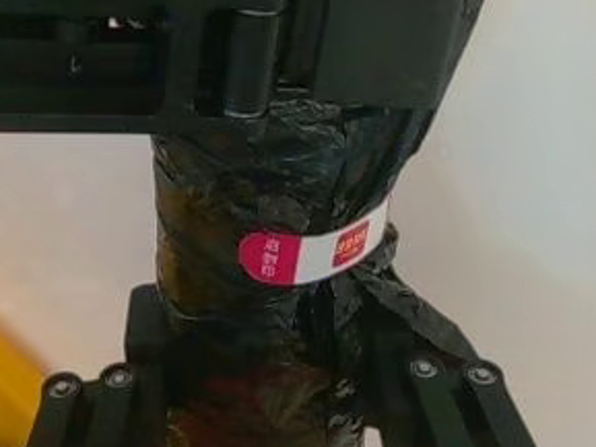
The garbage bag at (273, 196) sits 13.3 cm from the camera.
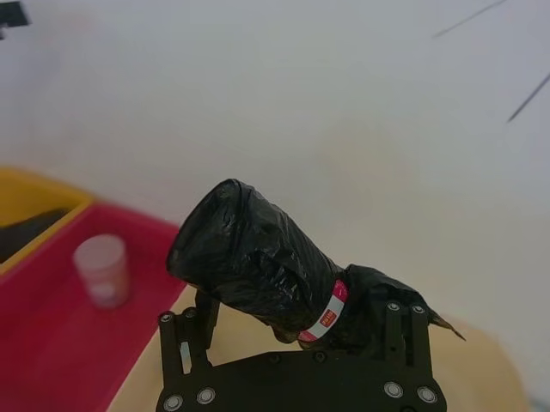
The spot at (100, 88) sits 36.5 cm from the camera.
